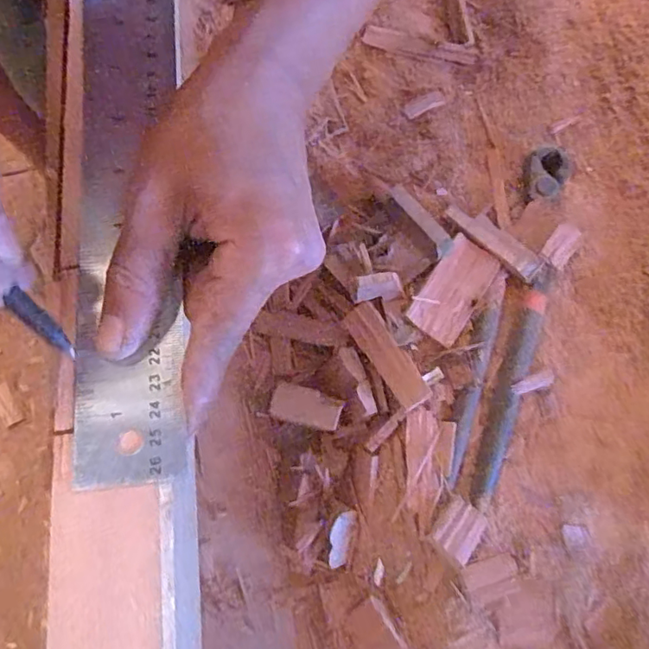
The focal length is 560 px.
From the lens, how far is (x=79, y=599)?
7.56 inches

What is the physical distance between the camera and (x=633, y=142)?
36.3 cm

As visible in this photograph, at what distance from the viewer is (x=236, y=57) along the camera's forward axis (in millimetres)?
204

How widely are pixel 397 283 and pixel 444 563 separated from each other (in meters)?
0.146

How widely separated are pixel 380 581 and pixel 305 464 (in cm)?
7.0

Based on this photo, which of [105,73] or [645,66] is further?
[645,66]

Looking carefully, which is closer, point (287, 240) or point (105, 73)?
point (287, 240)

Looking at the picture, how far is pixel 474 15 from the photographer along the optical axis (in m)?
0.371

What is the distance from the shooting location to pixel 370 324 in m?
0.312

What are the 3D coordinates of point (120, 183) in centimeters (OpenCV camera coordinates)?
(-8.6, -6.0, 22.7)

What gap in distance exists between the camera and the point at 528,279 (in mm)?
329

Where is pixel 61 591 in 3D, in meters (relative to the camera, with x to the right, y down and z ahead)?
(-0.087, 0.087, 0.192)

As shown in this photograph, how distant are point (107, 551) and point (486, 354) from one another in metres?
0.215

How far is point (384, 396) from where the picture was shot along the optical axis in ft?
1.020

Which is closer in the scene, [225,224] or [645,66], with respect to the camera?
[225,224]

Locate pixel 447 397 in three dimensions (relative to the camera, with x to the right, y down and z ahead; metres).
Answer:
(0.068, 0.039, 0.317)

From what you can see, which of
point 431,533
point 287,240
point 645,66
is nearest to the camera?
point 287,240

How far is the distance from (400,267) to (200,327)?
0.527ft

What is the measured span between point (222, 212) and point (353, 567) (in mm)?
210

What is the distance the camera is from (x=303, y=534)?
314mm

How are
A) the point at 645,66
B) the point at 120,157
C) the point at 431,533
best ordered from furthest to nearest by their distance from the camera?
the point at 645,66 > the point at 431,533 > the point at 120,157

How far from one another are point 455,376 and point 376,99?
0.621 ft

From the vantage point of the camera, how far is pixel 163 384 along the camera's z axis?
21.1 cm
